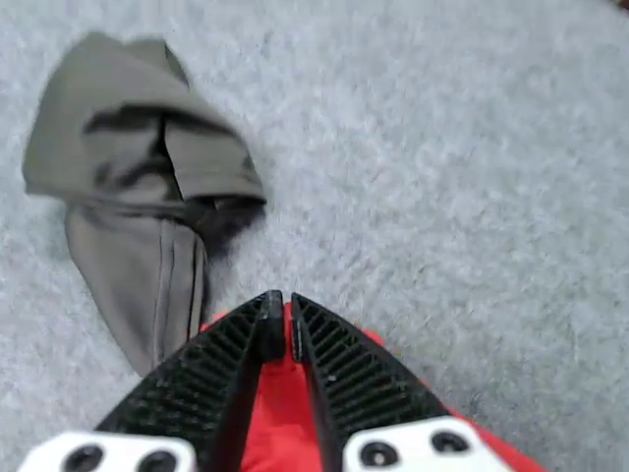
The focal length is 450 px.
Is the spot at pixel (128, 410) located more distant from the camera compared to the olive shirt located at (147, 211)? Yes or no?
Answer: No.
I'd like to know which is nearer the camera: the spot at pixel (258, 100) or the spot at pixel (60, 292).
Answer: The spot at pixel (60, 292).
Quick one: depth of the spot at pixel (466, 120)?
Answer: 29.6 cm.
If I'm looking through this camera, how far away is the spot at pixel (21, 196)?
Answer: 28.0 cm.
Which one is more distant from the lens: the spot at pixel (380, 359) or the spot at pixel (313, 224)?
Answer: The spot at pixel (313, 224).
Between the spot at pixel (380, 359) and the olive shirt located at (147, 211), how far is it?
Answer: 18.4 cm.
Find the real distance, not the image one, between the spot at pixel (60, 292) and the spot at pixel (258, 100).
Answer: 17.0 cm.
